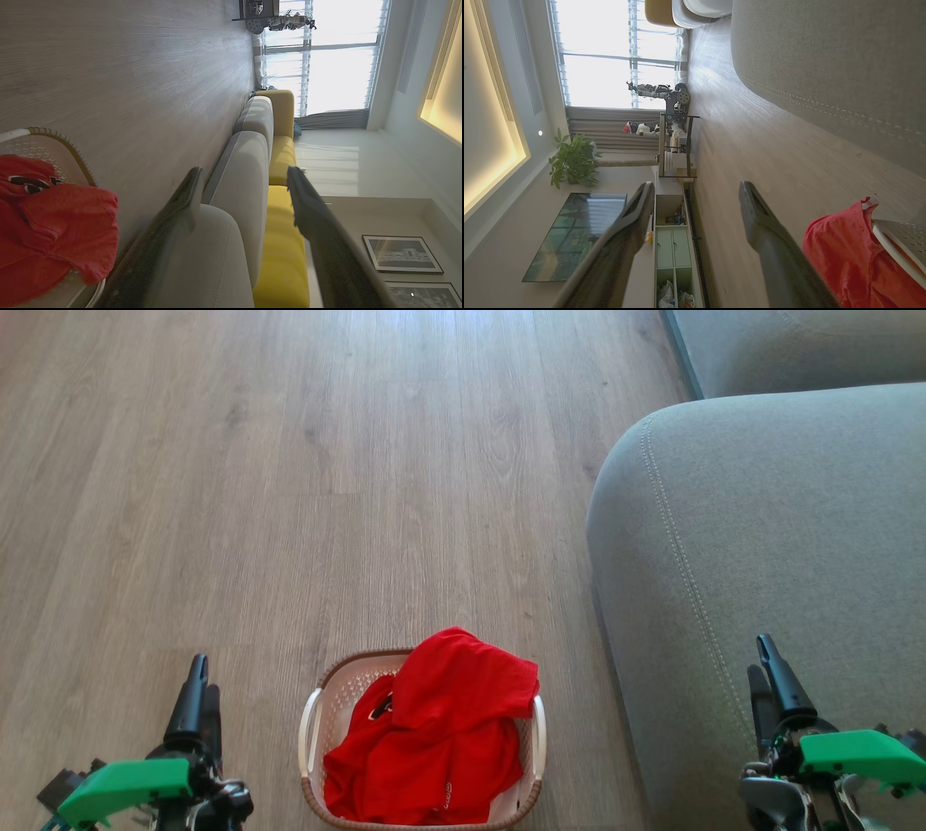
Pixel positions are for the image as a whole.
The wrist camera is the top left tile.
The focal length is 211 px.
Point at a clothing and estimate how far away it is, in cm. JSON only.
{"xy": [43, 222], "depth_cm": 29.2}
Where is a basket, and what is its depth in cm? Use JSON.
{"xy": [56, 146], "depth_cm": 31.4}
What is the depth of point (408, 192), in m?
2.506
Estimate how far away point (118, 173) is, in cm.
61.6
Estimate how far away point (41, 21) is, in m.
0.398
